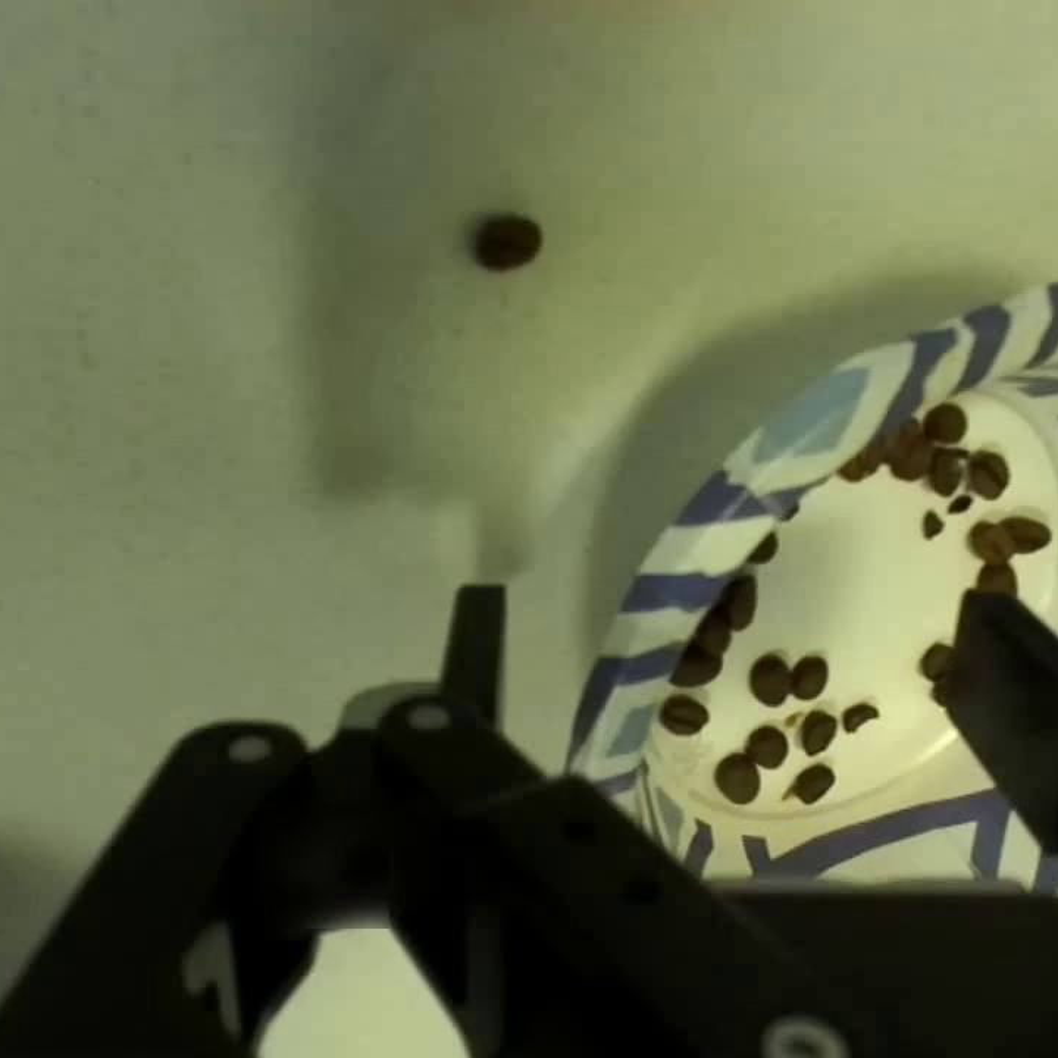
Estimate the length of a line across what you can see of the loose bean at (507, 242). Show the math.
True span ~ 1.1 cm
Endpoints: (463, 242), (542, 242)
Apparent span = 542 - 463 = 79 px
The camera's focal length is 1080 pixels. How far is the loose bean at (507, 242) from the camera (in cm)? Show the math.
Distance = focal length * true span / apparent span = 1080 * 1.1 / 79 = 15.0 cm
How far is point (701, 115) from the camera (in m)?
0.157
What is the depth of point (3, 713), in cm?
15.9
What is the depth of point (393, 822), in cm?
11.4
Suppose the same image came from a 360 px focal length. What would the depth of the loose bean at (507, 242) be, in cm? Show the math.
Distance = focal length * true span / apparent span = 360 * 1.1 / 79 = 5.0 cm
